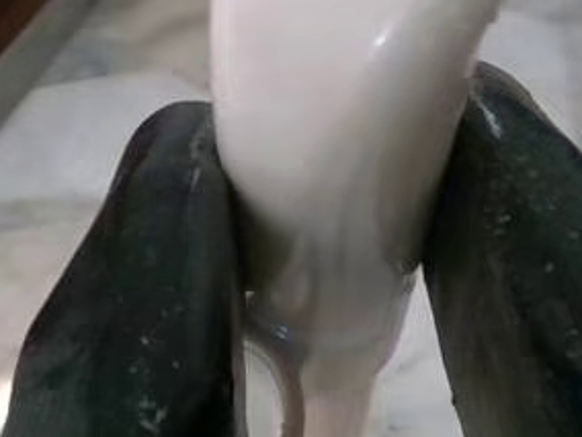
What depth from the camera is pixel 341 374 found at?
9.6cm

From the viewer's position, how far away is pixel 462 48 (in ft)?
0.20

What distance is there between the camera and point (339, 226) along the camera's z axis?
7.3 cm

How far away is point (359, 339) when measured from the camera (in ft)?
0.30

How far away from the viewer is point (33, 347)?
0.219 feet

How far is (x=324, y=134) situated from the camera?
0.07 metres

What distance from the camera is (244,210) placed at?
7.6 centimetres

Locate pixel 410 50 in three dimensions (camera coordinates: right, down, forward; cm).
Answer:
(0.9, -1.2, 6.0)

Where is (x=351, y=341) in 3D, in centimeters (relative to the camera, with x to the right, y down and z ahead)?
(0.6, 1.3, 9.0)

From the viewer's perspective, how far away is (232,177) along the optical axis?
74 mm

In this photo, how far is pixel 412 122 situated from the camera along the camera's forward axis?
65 millimetres

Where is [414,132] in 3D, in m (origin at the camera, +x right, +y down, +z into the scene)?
(0.010, -0.007, 0.066)
